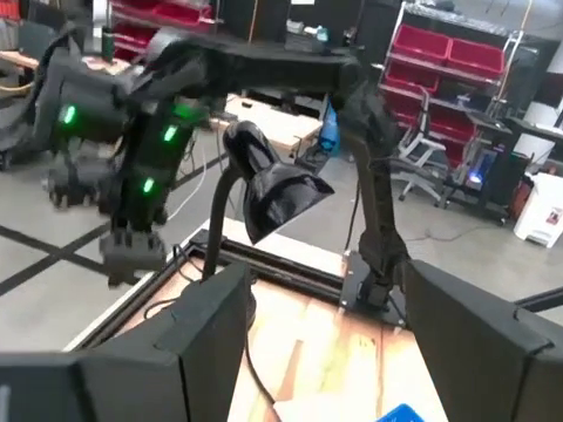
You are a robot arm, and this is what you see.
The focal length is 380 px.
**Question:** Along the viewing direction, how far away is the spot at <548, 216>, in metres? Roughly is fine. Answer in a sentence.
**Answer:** The distance from the camera to the spot at <548, 216> is 3.54 metres.

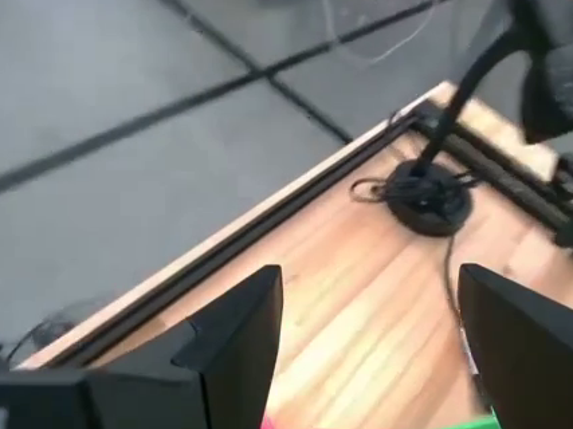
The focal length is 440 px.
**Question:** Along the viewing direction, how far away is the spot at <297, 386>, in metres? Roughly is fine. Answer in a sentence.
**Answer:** The distance from the camera to the spot at <297, 386> is 0.44 metres.

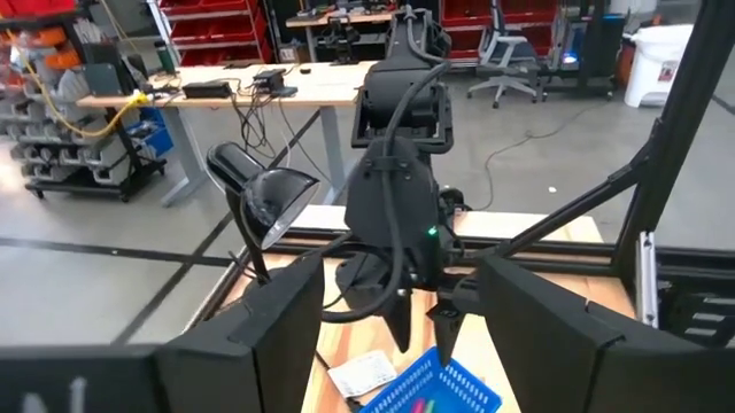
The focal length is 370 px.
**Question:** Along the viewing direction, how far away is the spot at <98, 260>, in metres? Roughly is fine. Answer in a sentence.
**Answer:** The distance from the camera to the spot at <98, 260> is 2.28 metres.

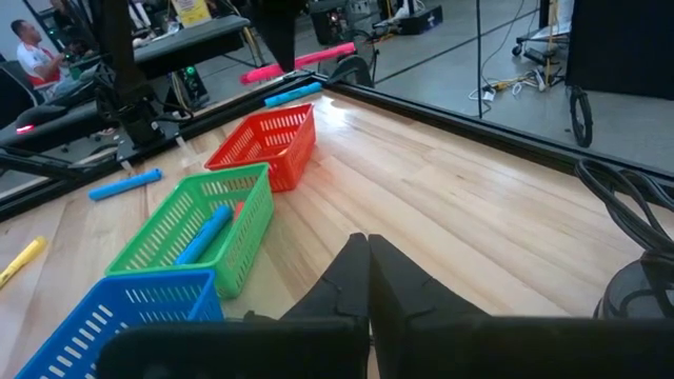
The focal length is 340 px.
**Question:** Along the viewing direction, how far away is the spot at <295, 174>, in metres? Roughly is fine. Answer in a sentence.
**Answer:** The distance from the camera to the spot at <295, 174> is 0.42 metres.

